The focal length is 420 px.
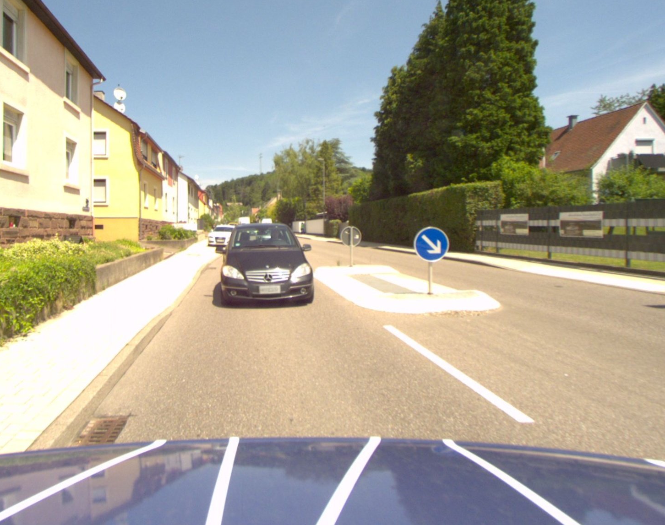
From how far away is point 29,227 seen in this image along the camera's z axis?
979 centimetres

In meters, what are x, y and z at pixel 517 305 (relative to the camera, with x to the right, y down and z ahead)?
(3.37, 0.77, 9.18)

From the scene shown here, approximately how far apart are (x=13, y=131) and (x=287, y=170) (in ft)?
180

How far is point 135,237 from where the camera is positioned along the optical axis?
22.7m

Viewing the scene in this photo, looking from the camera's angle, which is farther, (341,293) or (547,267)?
(547,267)

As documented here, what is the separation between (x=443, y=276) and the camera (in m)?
13.5

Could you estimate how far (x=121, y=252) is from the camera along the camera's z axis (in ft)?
35.2

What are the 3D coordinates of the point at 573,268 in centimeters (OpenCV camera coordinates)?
(653, 9, 1386)

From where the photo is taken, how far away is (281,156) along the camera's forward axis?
213ft

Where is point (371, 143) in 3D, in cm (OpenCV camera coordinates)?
(257, -894, 3189)

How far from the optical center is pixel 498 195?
18722mm

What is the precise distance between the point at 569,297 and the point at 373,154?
23959 millimetres

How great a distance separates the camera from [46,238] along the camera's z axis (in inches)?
428

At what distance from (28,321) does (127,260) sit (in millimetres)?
6183

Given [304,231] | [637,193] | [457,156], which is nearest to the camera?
[637,193]

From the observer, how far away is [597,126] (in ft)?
119

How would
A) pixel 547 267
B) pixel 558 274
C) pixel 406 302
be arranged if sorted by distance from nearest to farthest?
pixel 406 302, pixel 558 274, pixel 547 267

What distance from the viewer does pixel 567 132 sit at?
39.1m

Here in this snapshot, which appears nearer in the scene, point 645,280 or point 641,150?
point 645,280

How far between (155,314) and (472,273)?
33.2ft

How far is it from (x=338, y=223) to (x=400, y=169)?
15.5 m

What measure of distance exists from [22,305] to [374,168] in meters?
28.7

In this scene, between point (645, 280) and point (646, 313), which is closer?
point (646, 313)
